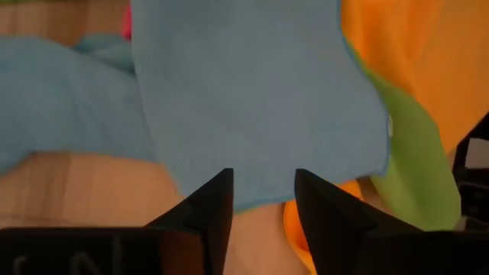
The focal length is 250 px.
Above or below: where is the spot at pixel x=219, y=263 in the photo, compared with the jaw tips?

Below

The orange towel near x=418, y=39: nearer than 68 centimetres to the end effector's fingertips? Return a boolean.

True

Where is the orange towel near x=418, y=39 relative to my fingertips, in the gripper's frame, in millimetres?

Right 189 millimetres / up 68 millimetres / forward 211 millimetres

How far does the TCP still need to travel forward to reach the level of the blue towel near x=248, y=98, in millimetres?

99 millimetres

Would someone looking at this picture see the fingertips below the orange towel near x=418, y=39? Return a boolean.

True

